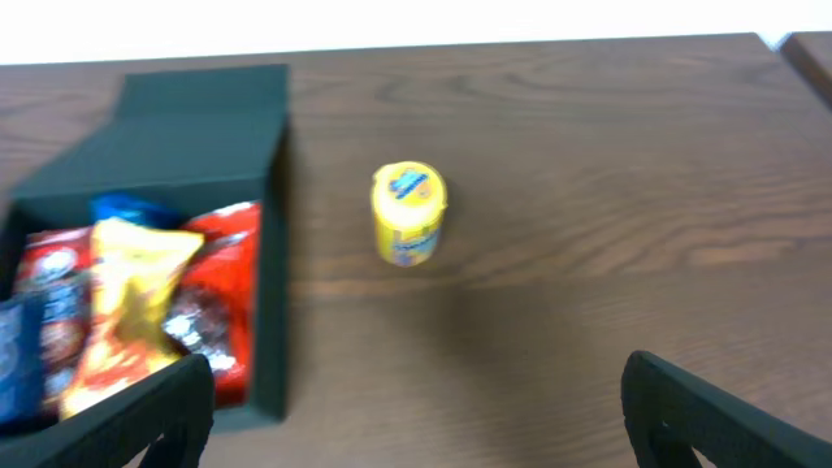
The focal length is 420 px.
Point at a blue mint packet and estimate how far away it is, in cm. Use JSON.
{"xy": [21, 311], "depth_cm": 28.1}
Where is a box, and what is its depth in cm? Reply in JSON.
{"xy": [183, 151], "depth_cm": 38.5}
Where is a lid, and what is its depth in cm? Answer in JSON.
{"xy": [408, 190], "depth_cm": 32.1}
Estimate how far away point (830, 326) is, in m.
0.377
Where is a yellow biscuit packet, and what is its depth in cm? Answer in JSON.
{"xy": [143, 254], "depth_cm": 28.5}
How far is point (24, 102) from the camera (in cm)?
47.9
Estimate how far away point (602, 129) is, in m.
0.493
